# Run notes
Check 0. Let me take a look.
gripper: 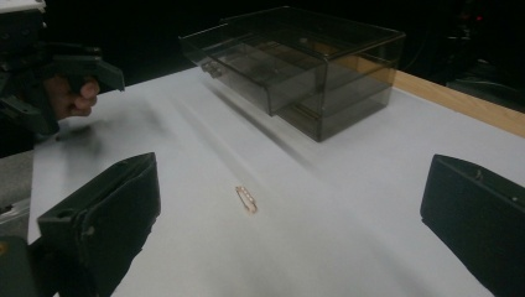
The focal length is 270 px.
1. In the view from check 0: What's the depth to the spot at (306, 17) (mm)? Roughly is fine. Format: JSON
{"answer_mm": 429}
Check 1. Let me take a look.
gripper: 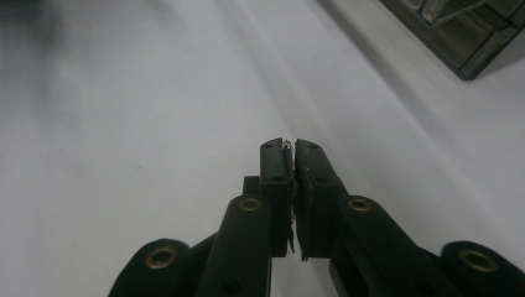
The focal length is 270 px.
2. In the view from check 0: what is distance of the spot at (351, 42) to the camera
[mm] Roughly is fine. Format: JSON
{"answer_mm": 372}
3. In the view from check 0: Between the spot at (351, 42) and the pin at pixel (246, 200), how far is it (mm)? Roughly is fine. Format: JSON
{"answer_mm": 263}
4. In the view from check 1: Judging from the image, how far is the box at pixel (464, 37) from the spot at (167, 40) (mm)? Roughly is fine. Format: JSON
{"answer_mm": 188}
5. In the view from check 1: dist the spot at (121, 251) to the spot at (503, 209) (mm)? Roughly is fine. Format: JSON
{"answer_mm": 189}
